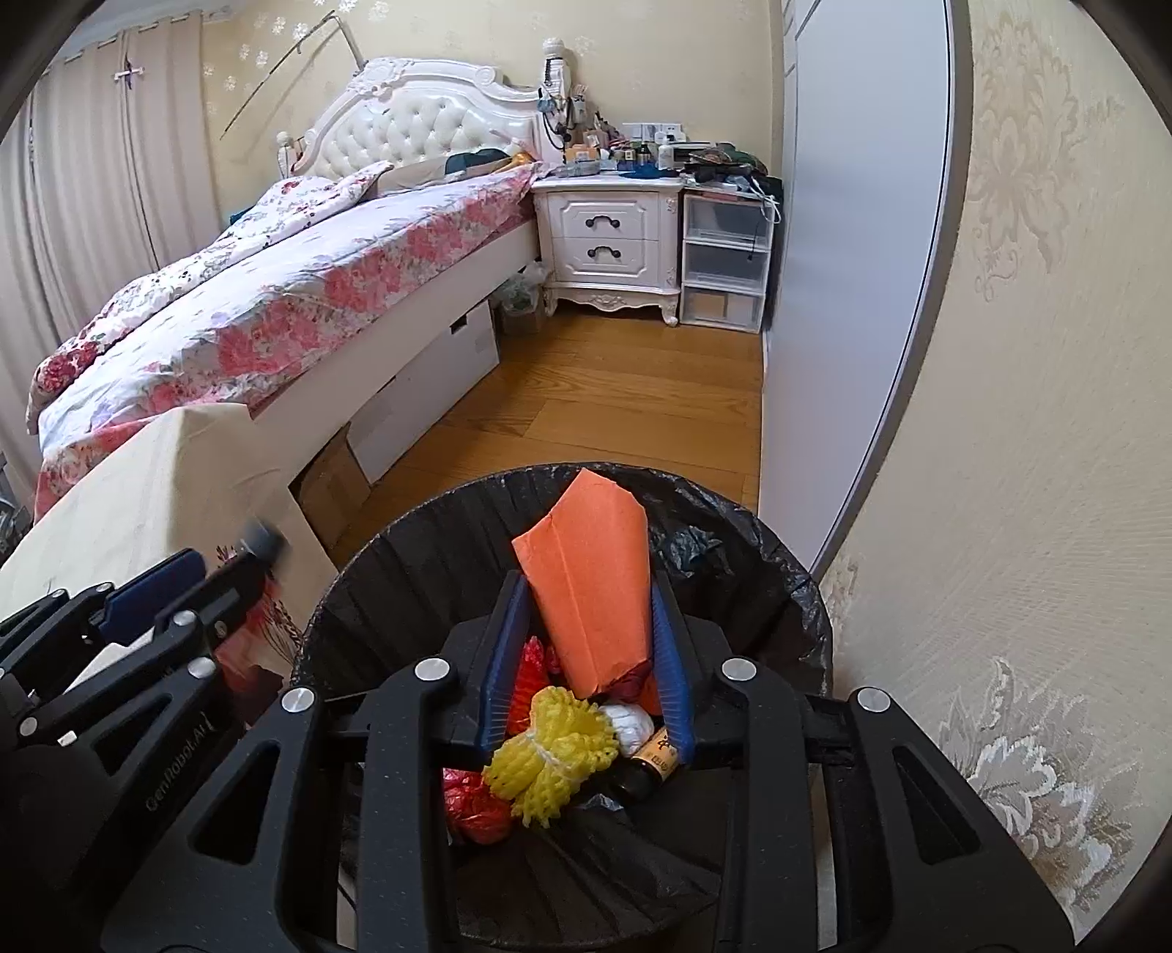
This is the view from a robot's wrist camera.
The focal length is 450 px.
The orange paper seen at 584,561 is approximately 3.1 cm in width.
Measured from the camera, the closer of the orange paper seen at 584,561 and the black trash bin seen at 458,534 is the orange paper.
